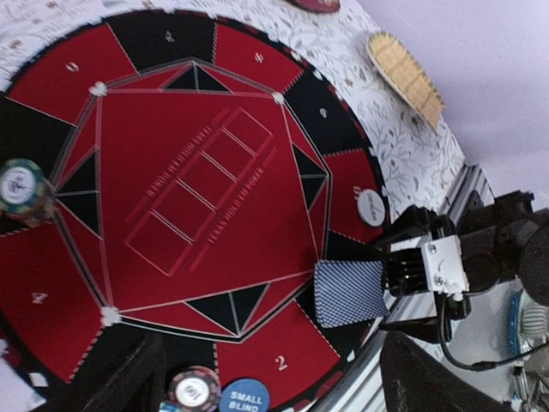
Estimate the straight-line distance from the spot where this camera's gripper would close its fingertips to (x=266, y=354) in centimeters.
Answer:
17.4

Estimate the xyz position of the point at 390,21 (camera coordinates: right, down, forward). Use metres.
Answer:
(0.290, -0.443, 0.584)

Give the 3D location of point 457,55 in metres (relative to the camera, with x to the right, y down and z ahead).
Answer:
(0.420, -0.333, 0.513)

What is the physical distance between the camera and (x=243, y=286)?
0.253 m

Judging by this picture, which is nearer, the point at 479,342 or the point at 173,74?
the point at 173,74

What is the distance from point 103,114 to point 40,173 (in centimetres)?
9.9

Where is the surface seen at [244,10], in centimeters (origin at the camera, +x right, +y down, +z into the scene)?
(-4.0, -28.0, 36.4)

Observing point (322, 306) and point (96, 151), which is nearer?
point (96, 151)

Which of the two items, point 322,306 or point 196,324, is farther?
point 322,306

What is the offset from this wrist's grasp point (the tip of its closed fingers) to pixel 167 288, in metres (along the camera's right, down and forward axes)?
(-0.086, 0.019, 0.129)

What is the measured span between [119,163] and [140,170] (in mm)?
20

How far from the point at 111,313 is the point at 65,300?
4.0 cm

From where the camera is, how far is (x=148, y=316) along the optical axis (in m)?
0.209

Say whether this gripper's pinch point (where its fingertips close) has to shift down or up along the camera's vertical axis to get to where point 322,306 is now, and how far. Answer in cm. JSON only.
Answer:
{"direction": "down", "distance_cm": 4.5}

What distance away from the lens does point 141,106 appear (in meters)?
0.253

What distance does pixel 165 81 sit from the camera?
0.273m

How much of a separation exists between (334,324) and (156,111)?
0.864ft

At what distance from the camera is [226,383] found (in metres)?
0.219

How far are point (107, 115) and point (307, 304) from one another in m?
0.266

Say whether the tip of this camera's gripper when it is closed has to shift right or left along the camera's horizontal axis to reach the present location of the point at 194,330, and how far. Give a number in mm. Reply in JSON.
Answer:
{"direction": "left", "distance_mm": 65}

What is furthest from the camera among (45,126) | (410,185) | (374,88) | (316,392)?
(374,88)

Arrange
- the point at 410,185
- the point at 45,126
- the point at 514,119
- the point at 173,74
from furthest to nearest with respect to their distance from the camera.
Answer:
1. the point at 514,119
2. the point at 410,185
3. the point at 173,74
4. the point at 45,126

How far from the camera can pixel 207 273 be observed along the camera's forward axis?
0.793 ft

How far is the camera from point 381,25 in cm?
60.6

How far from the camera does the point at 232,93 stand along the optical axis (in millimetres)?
307

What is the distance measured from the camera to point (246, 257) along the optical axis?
0.863 ft

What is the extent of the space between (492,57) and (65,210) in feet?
2.521
